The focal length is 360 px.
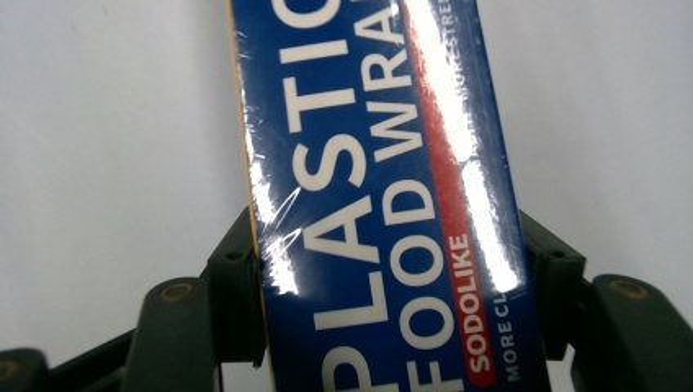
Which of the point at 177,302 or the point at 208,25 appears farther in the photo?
the point at 208,25

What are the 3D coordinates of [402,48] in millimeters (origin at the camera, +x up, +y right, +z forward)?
(32, 12, 77)

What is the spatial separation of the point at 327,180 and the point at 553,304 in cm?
5.2

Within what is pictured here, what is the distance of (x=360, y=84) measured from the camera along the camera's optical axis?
0.08 m

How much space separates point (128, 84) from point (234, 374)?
0.11 m

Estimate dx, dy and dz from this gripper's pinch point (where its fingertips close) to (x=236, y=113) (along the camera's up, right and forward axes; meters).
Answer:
(0.038, -0.050, 0.022)

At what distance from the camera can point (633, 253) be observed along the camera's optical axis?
0.441ft

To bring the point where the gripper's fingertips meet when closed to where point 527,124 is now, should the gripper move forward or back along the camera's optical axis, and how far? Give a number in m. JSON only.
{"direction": "forward", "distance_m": 0.024}

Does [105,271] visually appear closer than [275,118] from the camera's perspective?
No

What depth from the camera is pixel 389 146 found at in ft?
0.25

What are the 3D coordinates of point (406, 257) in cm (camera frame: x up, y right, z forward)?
(-1.2, 1.2, 7.2)

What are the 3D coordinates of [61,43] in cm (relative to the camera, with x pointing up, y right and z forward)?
(5.8, -10.8, 13.3)

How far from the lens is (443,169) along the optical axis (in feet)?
0.24

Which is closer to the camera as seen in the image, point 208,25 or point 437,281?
point 437,281

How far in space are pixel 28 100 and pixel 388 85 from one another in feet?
0.46

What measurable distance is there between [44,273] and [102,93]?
0.07 metres

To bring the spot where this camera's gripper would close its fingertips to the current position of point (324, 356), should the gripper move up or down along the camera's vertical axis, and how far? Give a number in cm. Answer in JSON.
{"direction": "down", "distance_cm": 2.5}

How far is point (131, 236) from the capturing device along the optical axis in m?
0.13

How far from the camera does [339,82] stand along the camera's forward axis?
0.252 ft

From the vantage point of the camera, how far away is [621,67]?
0.455ft

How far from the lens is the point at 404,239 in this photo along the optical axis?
0.07 metres

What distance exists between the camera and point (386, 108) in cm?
7.6

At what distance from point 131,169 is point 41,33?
6.1cm

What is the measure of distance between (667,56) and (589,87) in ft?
0.11

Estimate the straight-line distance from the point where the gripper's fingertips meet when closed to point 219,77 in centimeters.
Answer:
8.0
